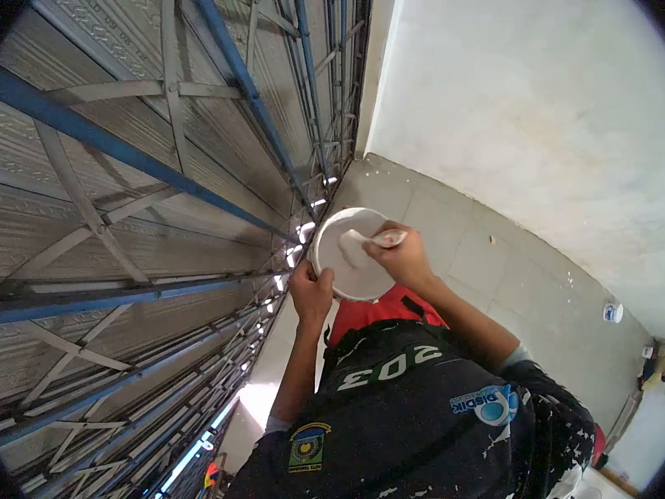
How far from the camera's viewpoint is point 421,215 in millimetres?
1427

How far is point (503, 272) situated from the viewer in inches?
54.34

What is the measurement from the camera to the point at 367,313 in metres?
0.639

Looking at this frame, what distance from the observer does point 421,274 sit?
0.374 meters

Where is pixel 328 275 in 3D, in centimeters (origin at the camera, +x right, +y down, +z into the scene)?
(-0.7, 4.5, 43.3)

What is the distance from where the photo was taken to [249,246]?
27.84 inches

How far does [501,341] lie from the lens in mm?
322

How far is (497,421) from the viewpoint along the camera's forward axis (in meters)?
0.145

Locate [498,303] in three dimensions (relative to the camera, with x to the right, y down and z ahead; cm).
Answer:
(106.7, 34.2, 136.9)

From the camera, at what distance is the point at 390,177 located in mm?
1429

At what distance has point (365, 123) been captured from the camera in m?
1.048

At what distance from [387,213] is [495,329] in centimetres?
112.7

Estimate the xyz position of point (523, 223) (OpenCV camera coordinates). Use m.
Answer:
(1.198, -0.170, 1.273)
